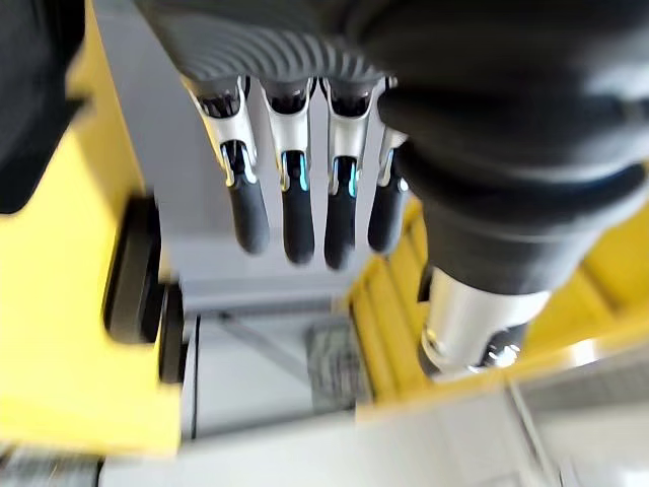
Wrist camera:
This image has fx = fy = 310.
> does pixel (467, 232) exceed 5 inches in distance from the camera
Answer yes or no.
no
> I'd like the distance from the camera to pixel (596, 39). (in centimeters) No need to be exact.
about 4 centimeters
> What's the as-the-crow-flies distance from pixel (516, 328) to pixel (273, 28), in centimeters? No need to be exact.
about 10 centimeters
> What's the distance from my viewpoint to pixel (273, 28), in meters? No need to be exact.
about 0.06 meters
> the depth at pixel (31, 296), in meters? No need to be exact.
about 0.26 meters
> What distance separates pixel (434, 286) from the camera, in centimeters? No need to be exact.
about 9 centimeters
